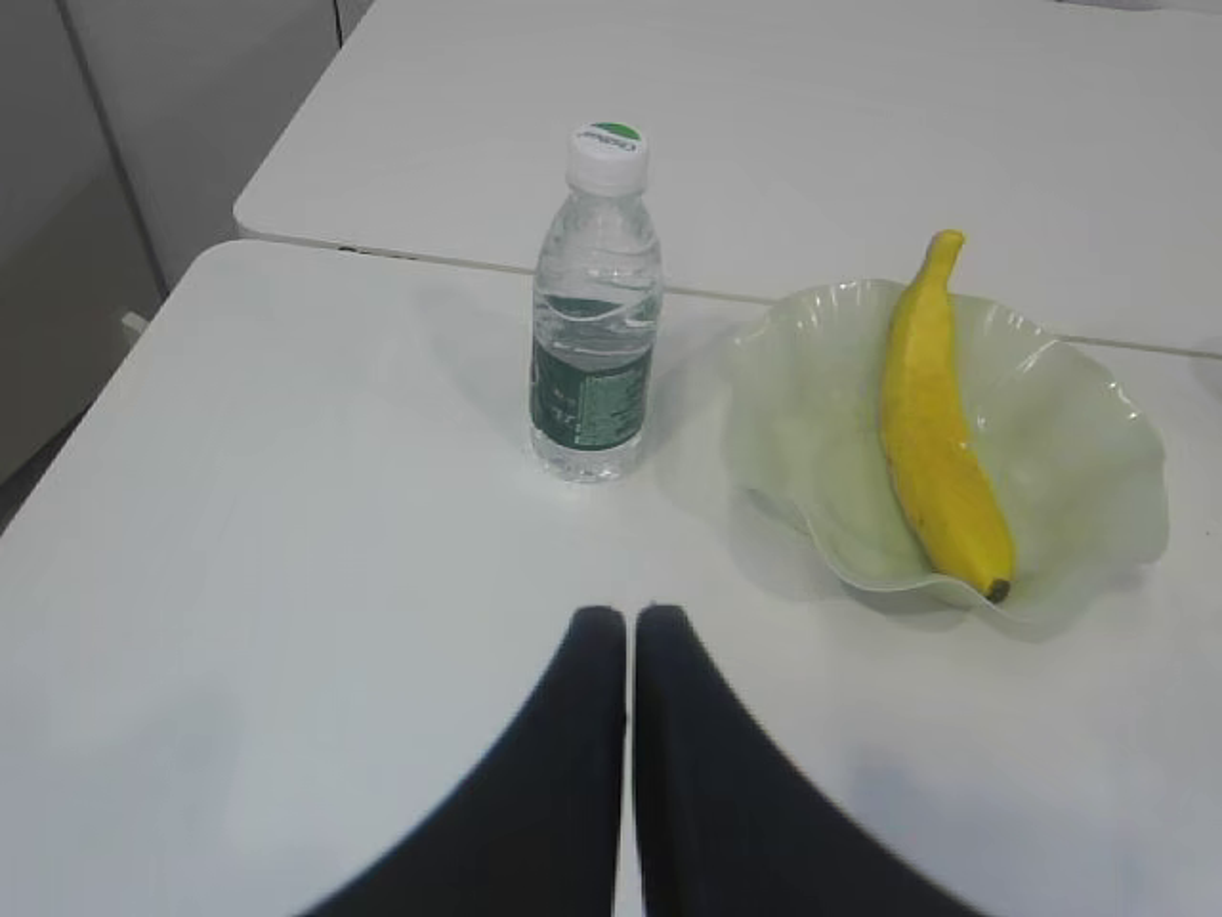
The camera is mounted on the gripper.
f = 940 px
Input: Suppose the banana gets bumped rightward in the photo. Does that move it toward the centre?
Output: no
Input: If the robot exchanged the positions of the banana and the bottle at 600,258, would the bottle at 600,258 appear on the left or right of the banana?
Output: right
